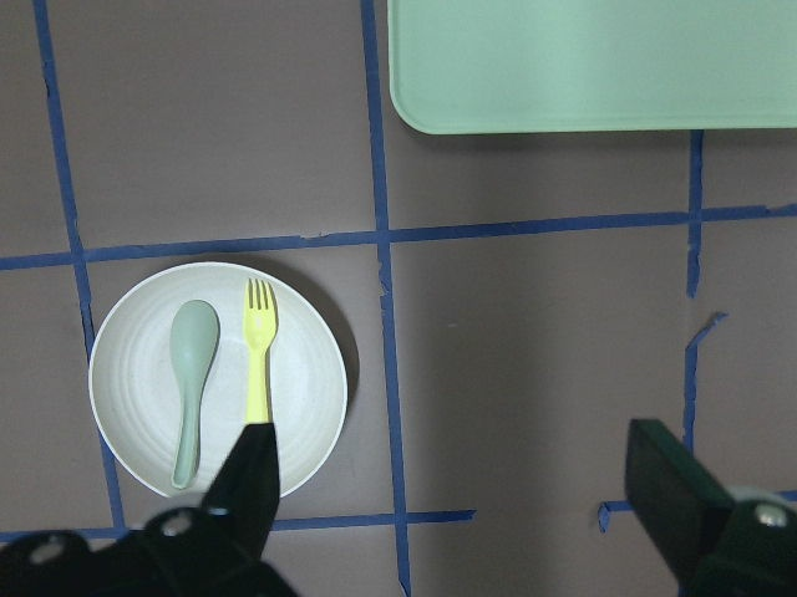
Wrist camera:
Suppose the fork @ [258, 297] gets bumped rightward in the photo. Does that move it toward the centre?
Yes
If the camera pans steadily, which direction, left or right, makes the fork @ [258, 297] drop out of view soonest?
Right
From which side should air be blown at the plate @ [133, 392] to move it away from the photo's middle, left or right?
Right
